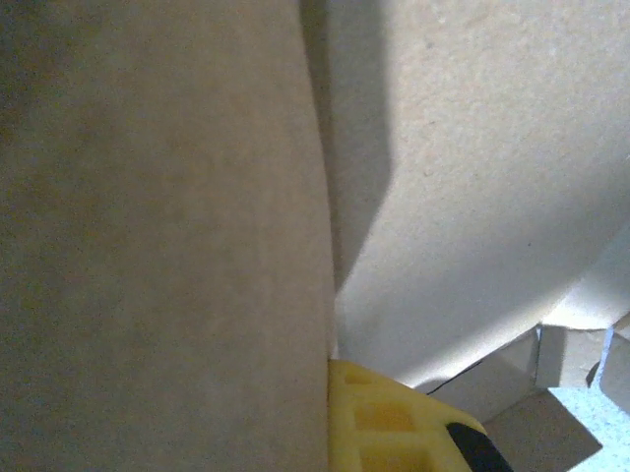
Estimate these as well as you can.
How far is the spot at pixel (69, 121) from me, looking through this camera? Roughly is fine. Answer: approx. 4 cm
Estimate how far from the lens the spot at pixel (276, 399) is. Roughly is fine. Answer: approx. 5 cm
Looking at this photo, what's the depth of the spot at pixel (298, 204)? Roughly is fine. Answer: approx. 6 cm
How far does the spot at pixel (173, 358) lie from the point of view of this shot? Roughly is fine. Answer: approx. 4 cm
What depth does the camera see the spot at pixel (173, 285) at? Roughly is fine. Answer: approx. 4 cm
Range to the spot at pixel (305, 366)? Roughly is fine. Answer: approx. 6 cm
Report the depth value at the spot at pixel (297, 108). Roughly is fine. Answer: approx. 6 cm
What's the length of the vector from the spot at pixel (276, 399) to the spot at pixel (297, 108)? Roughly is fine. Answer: approx. 4 cm
